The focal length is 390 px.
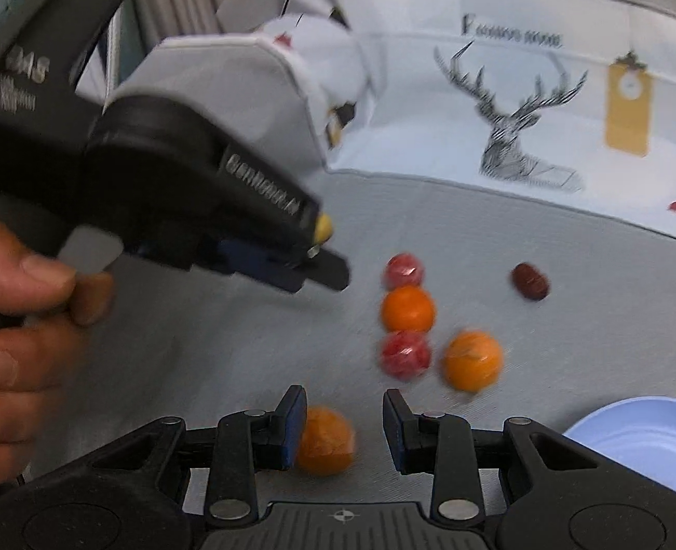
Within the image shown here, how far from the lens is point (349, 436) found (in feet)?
0.661

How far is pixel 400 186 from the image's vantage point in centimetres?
40.6

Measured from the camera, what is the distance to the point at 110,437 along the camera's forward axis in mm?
244

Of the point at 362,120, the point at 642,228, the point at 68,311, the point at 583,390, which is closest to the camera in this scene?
the point at 68,311

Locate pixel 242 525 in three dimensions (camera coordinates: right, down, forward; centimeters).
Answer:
(-1.5, 3.9, 5.1)

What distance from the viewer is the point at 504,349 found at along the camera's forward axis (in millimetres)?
248

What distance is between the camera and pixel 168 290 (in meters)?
0.349

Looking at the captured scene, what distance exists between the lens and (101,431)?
0.819ft

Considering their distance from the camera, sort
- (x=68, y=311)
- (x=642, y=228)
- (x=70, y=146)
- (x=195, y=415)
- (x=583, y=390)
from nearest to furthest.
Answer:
(x=70, y=146)
(x=68, y=311)
(x=583, y=390)
(x=195, y=415)
(x=642, y=228)

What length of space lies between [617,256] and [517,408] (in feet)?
0.614

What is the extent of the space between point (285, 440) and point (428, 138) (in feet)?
1.446

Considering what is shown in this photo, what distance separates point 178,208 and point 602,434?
0.795ft

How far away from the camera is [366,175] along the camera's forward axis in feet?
1.421

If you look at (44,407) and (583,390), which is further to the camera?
(583,390)

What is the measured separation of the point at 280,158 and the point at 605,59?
1.321 feet

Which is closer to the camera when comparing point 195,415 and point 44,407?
point 44,407

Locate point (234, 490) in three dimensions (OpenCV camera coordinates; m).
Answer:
(-0.019, 0.038, 0.060)

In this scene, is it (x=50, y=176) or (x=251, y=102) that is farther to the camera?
(x=251, y=102)

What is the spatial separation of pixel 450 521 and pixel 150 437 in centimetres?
6.9

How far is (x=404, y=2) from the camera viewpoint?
1.304 ft

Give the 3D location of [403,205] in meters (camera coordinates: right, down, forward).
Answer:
(0.065, -0.070, 0.381)

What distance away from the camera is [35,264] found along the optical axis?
0.271 ft

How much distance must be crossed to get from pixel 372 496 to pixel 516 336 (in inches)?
5.90
